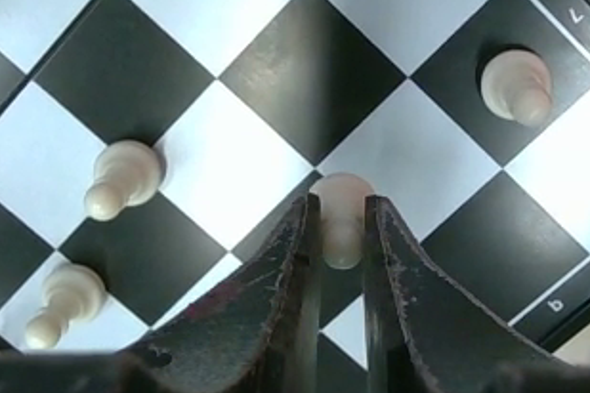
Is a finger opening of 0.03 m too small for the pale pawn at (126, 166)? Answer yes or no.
No
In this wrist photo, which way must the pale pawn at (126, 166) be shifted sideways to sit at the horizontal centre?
Right
